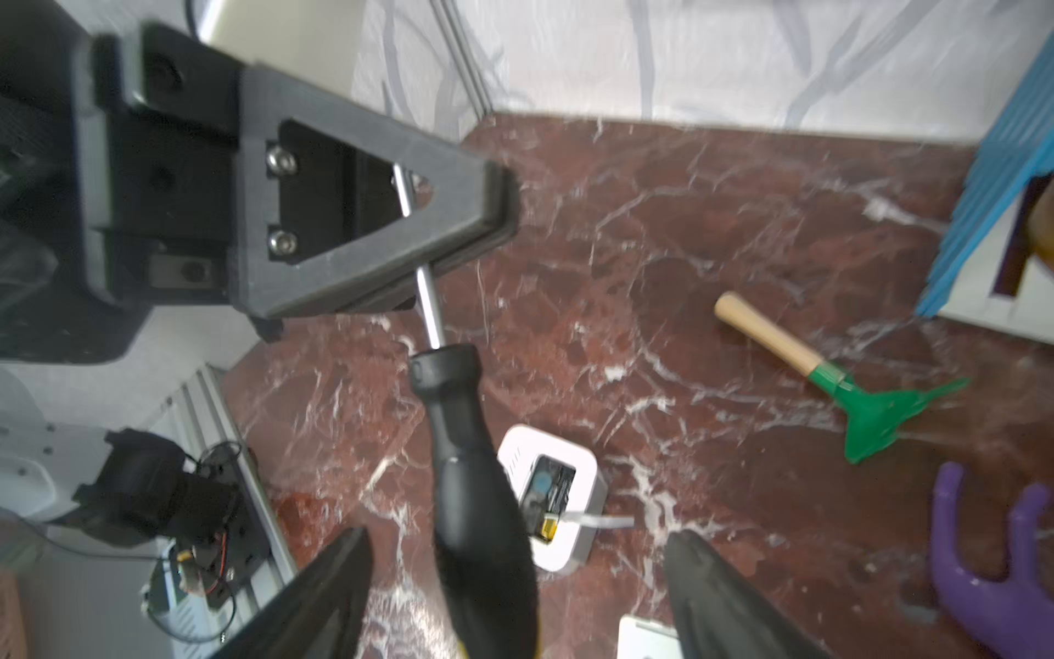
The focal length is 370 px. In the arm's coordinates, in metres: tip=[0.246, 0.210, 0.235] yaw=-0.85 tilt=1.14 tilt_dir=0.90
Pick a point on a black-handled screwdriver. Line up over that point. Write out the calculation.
Black-handled screwdriver: pixel (455, 434)
Going straight down, the gripper lands at: (517, 543)
Offset right in the image ≈ -0.009 m
Offset up in the image ≈ 0.020 m
Image right, in the arm's axes = (cos(yaw), sin(yaw)) = (cos(-0.85), sin(-0.85)) = (0.660, -0.751)
Image up, in the arm's axes = (-sin(yaw), cos(yaw)) = (0.751, 0.660)
Move = offset right * image right + offset up * image up = -0.009 * (0.660, -0.751) + 0.020 * (0.751, 0.660) = (0.009, 0.020) m
Goal = tip + move = (0.246, 0.210) + (0.009, 0.020) = (0.255, 0.230) m
Distance to move = sqrt(0.009^2 + 0.020^2) = 0.022 m
Lined up before moving (within 0.02 m)? 0.022 >= 0.02, so no
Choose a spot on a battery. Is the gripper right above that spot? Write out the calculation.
Battery: pixel (554, 495)
Going straight down, the gripper lands at: (517, 543)
Offset right in the image ≈ -0.044 m (measured in the arm's xy plane; from this camera angle, the point appears right of the landing spot)
Offset up in the image ≈ 0.063 m
Image right, in the arm's axes = (cos(yaw), sin(yaw)) = (cos(-0.85), sin(-0.85)) = (0.660, -0.751)
Image up, in the arm's axes = (-sin(yaw), cos(yaw)) = (0.751, 0.660)
Move = offset right * image right + offset up * image up = -0.044 * (0.660, -0.751) + 0.063 * (0.751, 0.660) = (0.018, 0.075) m
Goal = tip + move = (0.246, 0.210) + (0.018, 0.075) = (0.264, 0.285) m
Distance to move = sqrt(0.018^2 + 0.075^2) = 0.077 m
Lined up (within 0.02 m)? 0.077 >= 0.02, so no
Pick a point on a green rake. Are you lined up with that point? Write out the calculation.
Green rake: pixel (856, 412)
Going straight down, the gripper lands at: (517, 543)
Offset right in the image ≈ 0.183 m
Offset up in the image ≈ 0.105 m
Image right, in the arm's axes = (cos(yaw), sin(yaw)) = (cos(-0.85), sin(-0.85)) = (0.660, -0.751)
Image up, in the arm's axes = (-sin(yaw), cos(yaw)) = (0.751, 0.660)
Move = offset right * image right + offset up * image up = 0.183 * (0.660, -0.751) + 0.105 * (0.751, 0.660) = (0.200, -0.068) m
Goal = tip + move = (0.246, 0.210) + (0.200, -0.068) = (0.446, 0.142) m
Distance to move = sqrt(0.200^2 + (-0.068)^2) = 0.211 m
Lined up (within 0.02 m)? 0.211 >= 0.02, so no
